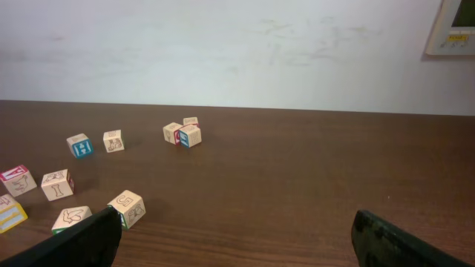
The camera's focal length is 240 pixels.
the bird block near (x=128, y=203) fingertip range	24.6 cm
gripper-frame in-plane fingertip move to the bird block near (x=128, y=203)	left: 13.3 cm, down: 13.1 cm
